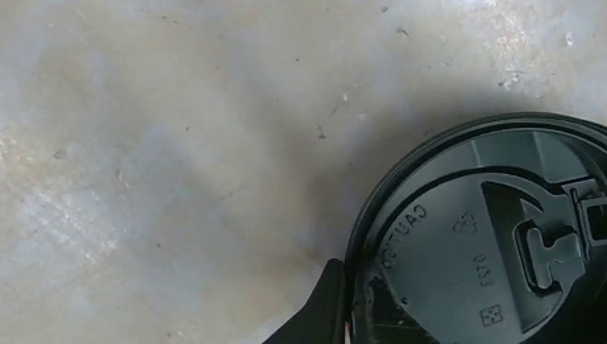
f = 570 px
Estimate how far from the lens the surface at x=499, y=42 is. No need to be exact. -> Around 0.14 m.
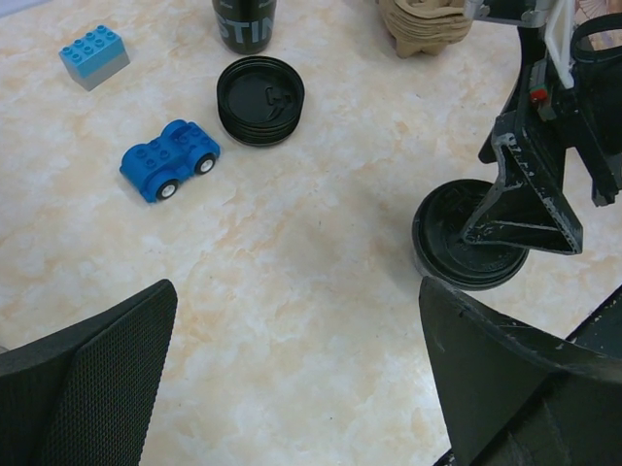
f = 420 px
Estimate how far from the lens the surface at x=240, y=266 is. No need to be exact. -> Around 0.41 m.
